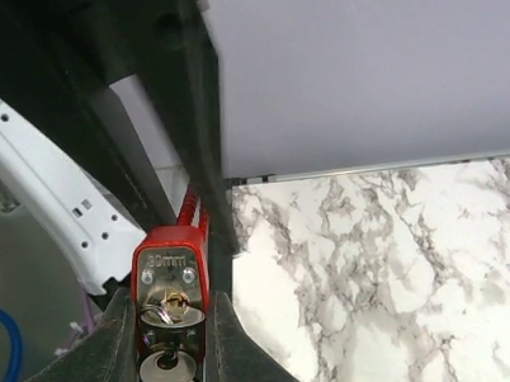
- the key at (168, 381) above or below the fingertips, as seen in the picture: below
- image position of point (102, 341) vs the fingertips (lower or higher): lower
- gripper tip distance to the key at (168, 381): 3 centimeters
